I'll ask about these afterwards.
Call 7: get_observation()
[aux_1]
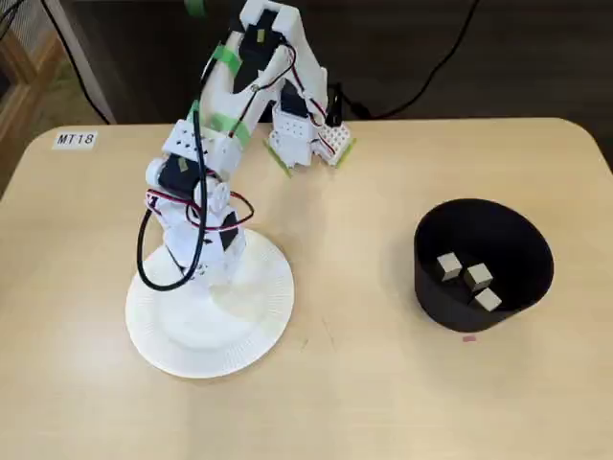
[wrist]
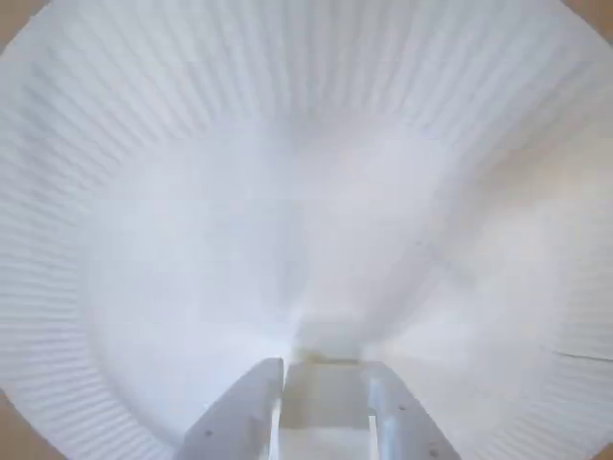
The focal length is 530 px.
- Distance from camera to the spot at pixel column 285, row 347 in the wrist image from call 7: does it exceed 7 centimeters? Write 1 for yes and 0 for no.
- 1
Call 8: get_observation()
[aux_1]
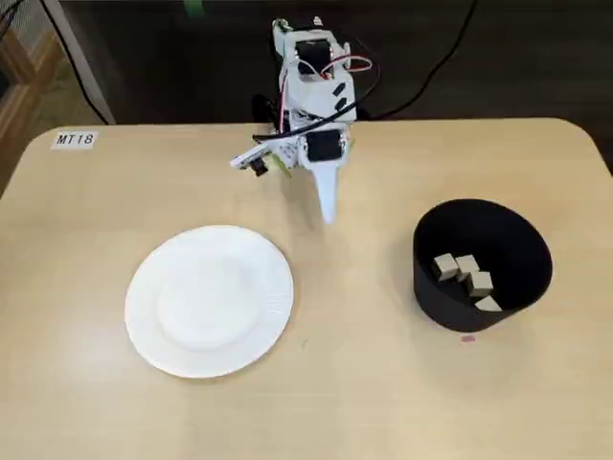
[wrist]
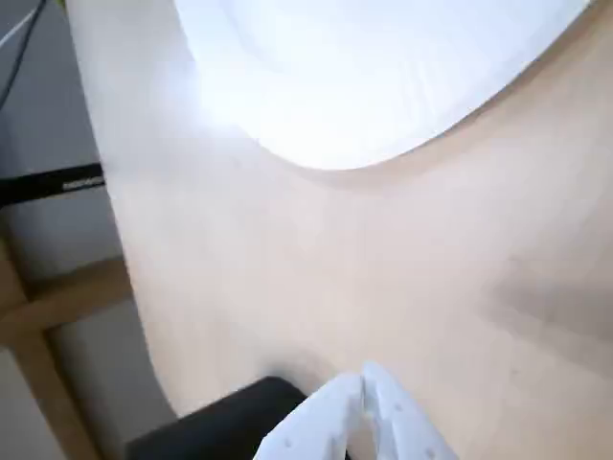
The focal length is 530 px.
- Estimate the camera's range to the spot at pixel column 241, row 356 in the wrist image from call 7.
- 14 centimeters.
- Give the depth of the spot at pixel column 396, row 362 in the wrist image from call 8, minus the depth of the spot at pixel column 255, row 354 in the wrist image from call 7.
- 6 centimeters.
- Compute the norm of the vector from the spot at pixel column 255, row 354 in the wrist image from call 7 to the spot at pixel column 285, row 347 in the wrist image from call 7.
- 1 centimeter.
